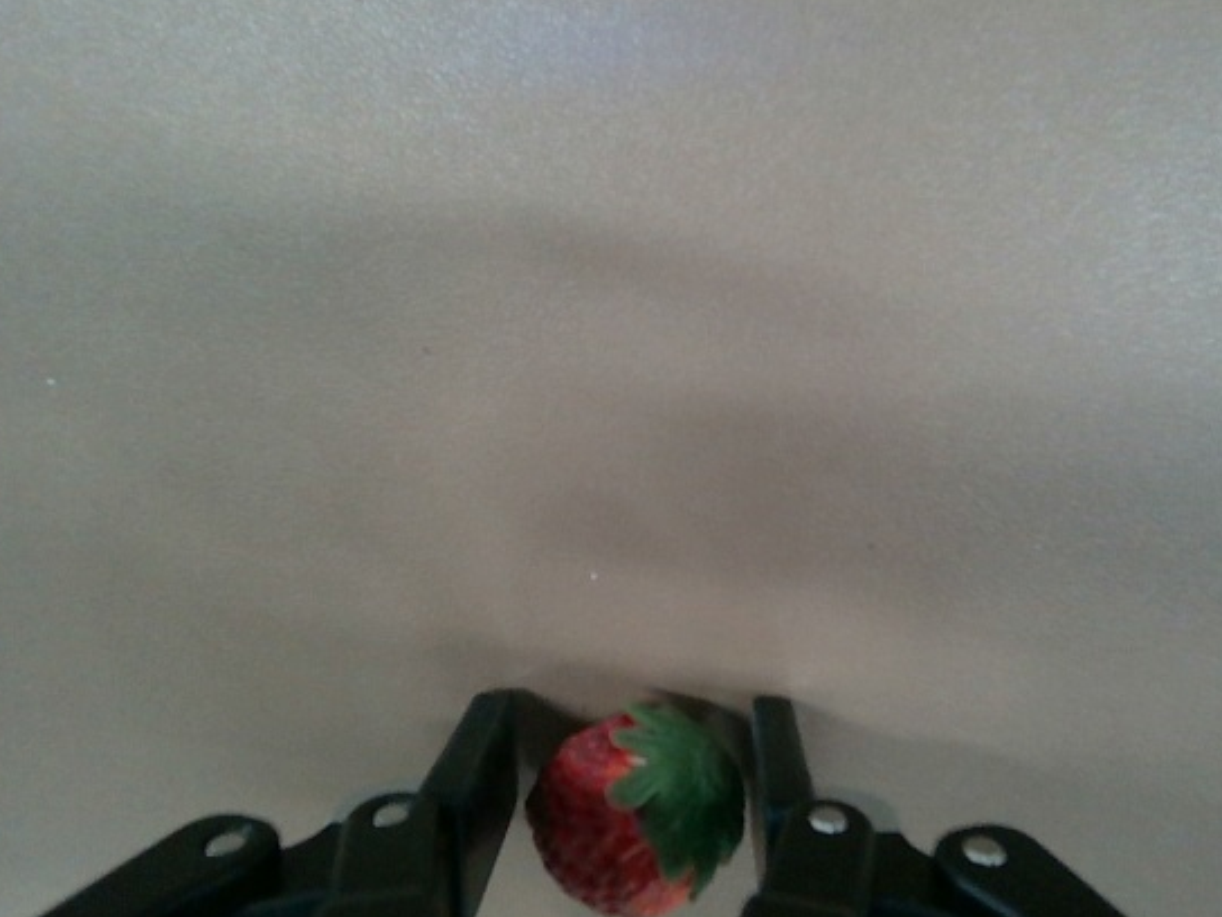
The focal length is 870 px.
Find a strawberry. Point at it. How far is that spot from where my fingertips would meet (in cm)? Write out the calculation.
Where the fingertips would meet: pixel (633, 744), depth ≈ 16.4 cm
Strawberry: pixel (636, 801), depth ≈ 13.3 cm
Forward = object depth − fingertip depth = 13.3 − 16.4 = -3.1 cm
Right of the fingertips ≈ 0.3 cm
Down from the fingertips ≈ -0.3 cm
Distance = √(forward² + right² + down²) = √((-3.1)² + 0.3² + (-0.3)²) = 3.1 cm
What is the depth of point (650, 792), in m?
0.133
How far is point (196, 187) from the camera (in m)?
0.137
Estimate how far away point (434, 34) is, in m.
0.130
